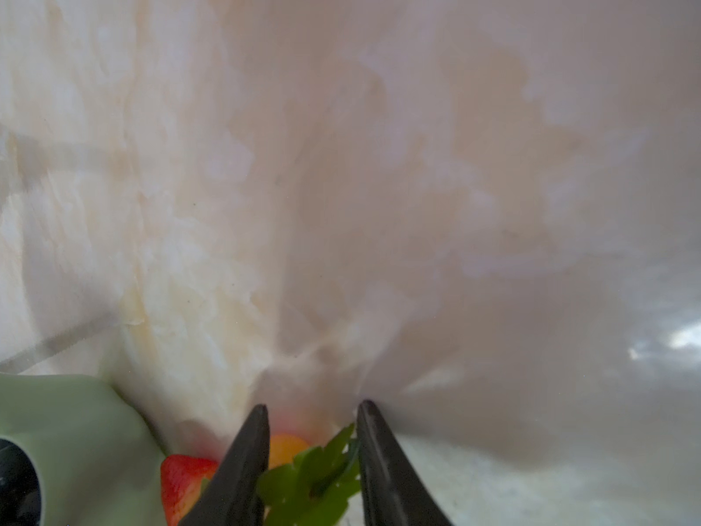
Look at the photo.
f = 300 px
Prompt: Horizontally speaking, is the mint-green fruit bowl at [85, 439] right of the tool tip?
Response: no

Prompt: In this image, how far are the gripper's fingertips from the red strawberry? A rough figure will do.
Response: The gap is 10cm.

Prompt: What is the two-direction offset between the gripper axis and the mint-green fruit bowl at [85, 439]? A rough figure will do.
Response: Go 11cm to the left and 6cm down.

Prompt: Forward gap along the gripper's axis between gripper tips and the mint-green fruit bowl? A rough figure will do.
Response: 3cm ahead.

